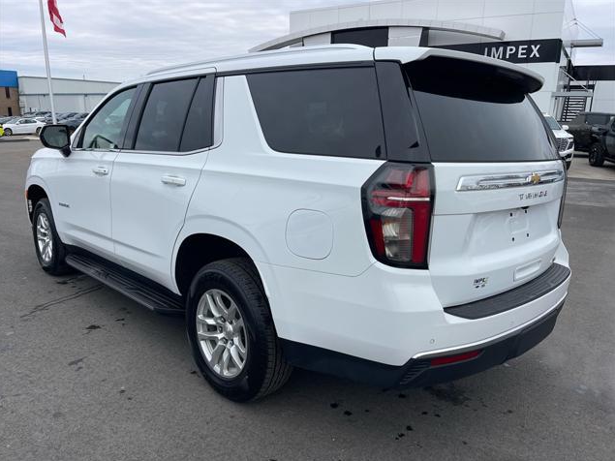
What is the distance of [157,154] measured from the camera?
3.43m

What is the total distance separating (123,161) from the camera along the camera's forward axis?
3.70 meters

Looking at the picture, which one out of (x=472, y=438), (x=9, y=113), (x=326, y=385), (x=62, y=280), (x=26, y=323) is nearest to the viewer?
(x=472, y=438)

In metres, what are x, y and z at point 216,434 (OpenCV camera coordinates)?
(-0.50, 1.11, 2.72)

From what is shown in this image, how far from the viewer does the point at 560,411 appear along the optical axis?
3012mm

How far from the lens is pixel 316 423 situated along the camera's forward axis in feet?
9.31

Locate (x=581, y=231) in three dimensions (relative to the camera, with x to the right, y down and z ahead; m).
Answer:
(4.38, 0.02, 7.98)

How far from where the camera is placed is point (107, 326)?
4.04 metres

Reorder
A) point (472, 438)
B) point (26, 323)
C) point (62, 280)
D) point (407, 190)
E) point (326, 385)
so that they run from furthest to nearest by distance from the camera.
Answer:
point (62, 280) → point (26, 323) → point (326, 385) → point (472, 438) → point (407, 190)

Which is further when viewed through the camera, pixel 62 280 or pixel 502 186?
pixel 62 280

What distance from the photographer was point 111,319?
4.19m

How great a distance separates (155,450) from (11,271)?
3777 mm

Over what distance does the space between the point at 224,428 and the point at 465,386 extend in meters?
1.58

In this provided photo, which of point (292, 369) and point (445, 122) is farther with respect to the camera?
point (292, 369)

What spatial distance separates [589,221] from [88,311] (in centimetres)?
829

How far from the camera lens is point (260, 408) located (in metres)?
2.96

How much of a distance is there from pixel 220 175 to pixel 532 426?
7.52ft

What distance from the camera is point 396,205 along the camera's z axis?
2.17 metres

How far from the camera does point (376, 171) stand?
86.8 inches

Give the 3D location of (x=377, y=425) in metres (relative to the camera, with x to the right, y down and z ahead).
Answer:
(0.40, 1.11, 2.83)

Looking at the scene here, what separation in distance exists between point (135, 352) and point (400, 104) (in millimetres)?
2611

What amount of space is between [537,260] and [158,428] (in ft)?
7.58
